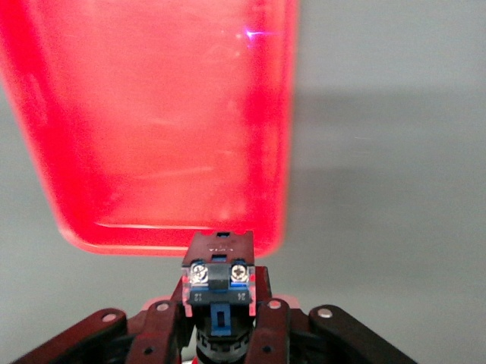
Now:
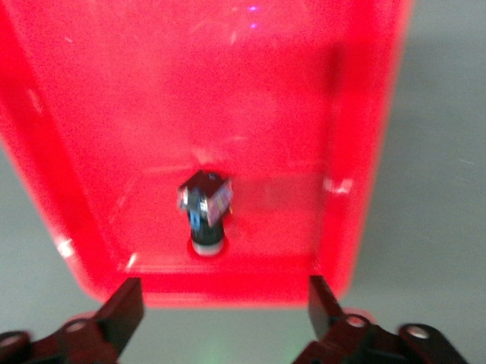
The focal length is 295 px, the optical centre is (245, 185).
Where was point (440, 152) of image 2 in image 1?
[341, 129]
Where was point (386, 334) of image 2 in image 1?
on the gripper
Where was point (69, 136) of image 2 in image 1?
[66, 107]
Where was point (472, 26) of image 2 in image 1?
[346, 38]
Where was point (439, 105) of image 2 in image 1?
[334, 92]
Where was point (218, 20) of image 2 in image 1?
[174, 26]
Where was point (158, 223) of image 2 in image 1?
[131, 182]
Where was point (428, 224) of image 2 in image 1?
[341, 189]
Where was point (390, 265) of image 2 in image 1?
[317, 226]
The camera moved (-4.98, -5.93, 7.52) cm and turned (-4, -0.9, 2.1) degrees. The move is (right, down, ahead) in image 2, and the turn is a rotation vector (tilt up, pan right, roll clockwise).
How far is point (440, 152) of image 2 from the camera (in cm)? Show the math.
Match in image 1: (341, 129)
Lens distortion: small
Without the rotation = (341, 129) rotated by (4, 0.9, -2.1) degrees = (345, 103)
Parallax in x = 345 - 440 = -95 px
Pixels from centre = 345 - 245 = 100 px
Depth = (focal length * move right - pixels from centre * move ahead) / parallax = (295 * (-4.98) - 100 * 7.52) / (-95) = (-1469.1 - 752) / (-95) = -2221.1 / (-95) = 23.4 cm
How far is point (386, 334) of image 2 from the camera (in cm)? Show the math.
Match in image 1: it moves with the camera, so can't triangulate
Depth ≈ 10.6 cm
